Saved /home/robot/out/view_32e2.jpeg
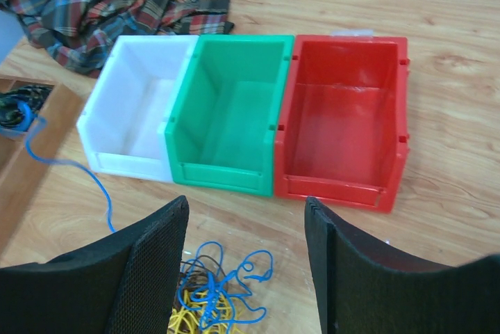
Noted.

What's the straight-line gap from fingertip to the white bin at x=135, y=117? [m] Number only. 0.346
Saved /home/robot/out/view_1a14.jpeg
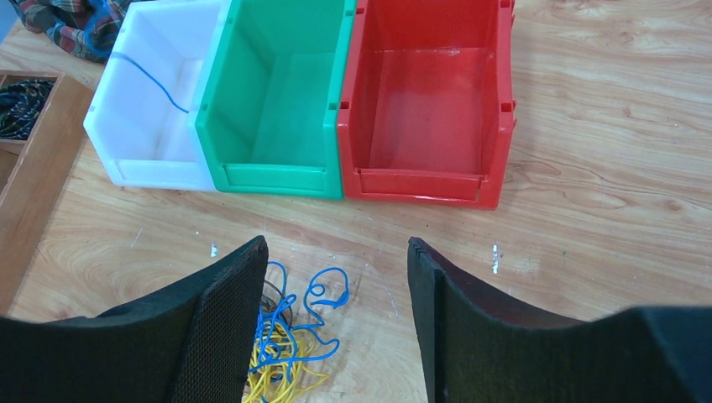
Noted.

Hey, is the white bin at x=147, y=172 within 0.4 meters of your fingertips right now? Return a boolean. True
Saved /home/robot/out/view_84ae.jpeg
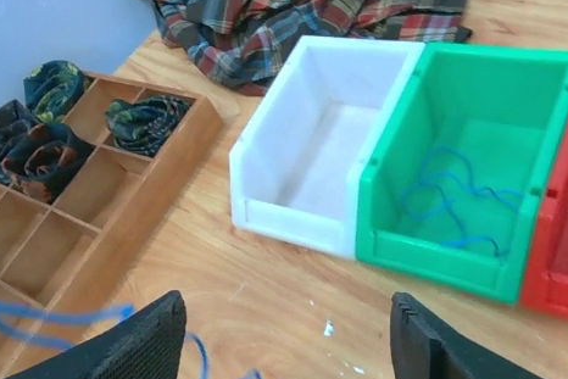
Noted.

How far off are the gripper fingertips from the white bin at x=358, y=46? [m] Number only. 0.356
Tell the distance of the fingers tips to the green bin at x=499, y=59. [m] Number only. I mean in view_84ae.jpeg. 0.325
